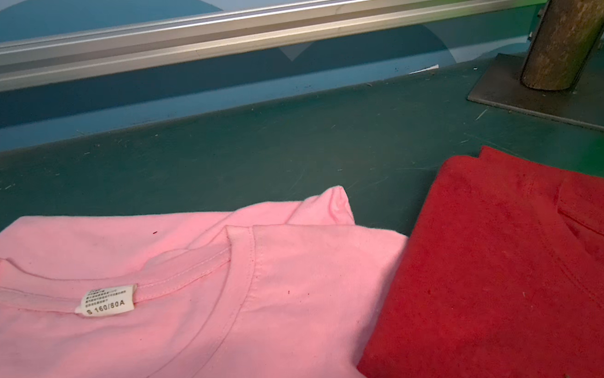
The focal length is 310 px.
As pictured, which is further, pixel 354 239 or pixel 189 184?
pixel 189 184

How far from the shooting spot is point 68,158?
0.333 metres

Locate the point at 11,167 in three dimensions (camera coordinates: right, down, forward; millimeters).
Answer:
(-279, -18, 334)

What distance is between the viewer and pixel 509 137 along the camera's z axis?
0.904 feet

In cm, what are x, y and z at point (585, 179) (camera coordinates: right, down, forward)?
(22.0, -0.7, 21.7)

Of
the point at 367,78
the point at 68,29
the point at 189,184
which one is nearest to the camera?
the point at 189,184

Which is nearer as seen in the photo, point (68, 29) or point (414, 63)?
point (68, 29)

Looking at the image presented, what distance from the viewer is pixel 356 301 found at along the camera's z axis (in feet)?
0.569

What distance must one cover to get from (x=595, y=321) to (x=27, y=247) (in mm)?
366

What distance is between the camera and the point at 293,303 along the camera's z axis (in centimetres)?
17.9

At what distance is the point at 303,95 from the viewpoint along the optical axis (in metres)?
0.369

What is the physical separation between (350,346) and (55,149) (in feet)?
1.153

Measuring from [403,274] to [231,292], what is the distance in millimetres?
104

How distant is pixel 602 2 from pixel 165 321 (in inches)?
17.36

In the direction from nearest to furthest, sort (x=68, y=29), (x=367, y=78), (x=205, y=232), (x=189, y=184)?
(x=205, y=232), (x=189, y=184), (x=68, y=29), (x=367, y=78)

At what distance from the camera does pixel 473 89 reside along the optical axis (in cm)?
33.7

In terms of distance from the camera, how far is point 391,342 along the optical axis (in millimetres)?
149

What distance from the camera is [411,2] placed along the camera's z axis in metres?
0.355

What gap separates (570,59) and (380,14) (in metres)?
0.205

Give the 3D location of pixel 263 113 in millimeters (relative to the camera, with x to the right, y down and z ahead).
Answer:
(-40, -76, 352)

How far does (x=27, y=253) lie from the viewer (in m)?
0.235

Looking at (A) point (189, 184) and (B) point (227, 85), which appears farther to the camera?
(B) point (227, 85)

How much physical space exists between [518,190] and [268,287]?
0.192m
